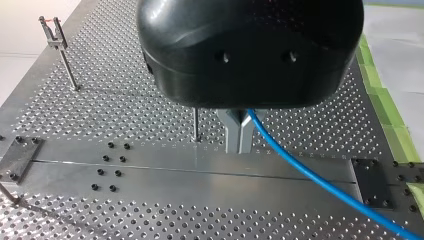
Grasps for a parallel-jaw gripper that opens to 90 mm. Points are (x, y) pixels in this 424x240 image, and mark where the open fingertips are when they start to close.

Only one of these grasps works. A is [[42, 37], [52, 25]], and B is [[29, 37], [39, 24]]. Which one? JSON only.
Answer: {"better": "A", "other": "misses"}

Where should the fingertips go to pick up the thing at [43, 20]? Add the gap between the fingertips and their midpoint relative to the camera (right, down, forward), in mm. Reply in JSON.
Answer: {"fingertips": [[39, 35], [65, 27]], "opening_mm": 50, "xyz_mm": [-308, -182, 581]}

